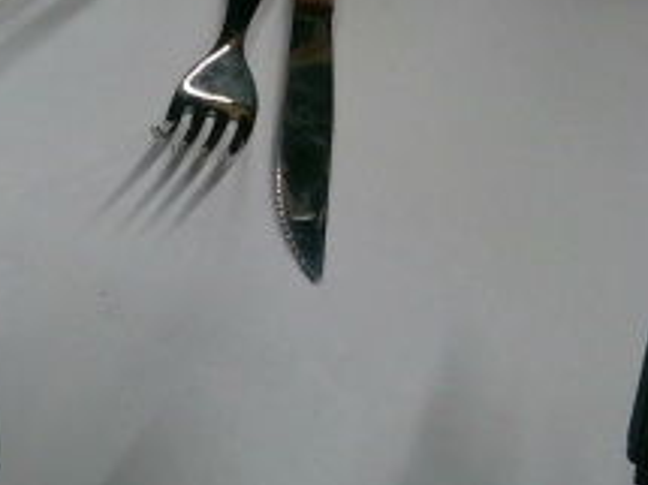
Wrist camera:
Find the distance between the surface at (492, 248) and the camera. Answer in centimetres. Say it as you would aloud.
seventeen centimetres
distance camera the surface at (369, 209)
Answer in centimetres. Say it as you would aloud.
seventeen centimetres
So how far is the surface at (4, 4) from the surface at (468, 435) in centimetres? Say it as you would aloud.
eighteen centimetres
